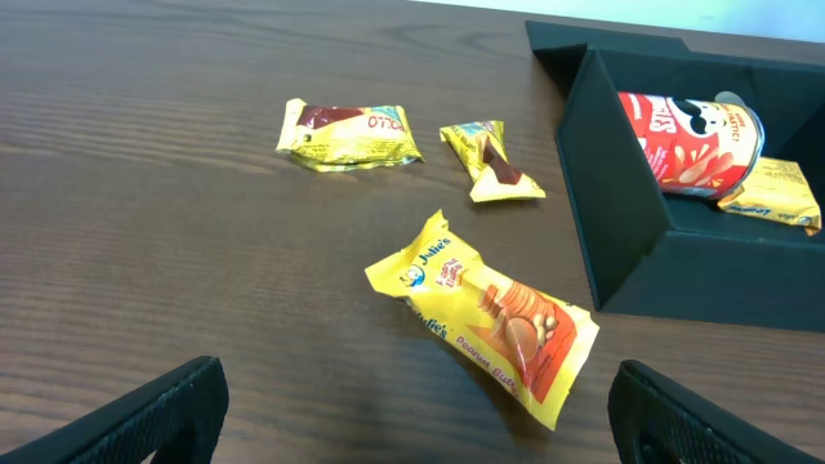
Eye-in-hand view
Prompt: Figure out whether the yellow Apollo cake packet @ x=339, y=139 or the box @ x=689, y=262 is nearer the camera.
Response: box

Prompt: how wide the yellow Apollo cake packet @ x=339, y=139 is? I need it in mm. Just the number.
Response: 46

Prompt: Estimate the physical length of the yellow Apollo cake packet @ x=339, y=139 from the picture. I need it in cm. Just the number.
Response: 9.5

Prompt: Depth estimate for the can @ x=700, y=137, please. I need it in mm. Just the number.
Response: 271

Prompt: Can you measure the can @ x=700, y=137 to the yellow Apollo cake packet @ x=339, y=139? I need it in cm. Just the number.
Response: 24.2

